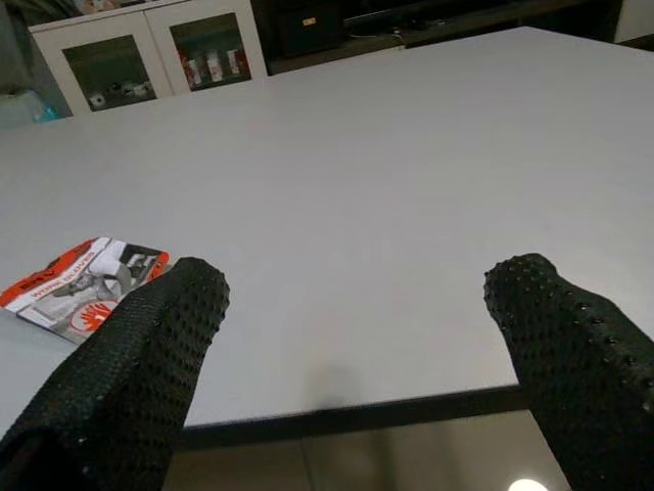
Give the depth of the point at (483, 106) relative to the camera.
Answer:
428 millimeters
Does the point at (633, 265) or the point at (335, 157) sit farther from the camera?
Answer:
the point at (335, 157)
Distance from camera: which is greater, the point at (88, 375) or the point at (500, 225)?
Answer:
the point at (500, 225)
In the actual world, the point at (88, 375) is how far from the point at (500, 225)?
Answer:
244 millimeters
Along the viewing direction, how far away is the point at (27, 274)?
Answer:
296 millimeters
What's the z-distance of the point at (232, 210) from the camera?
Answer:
338 millimeters
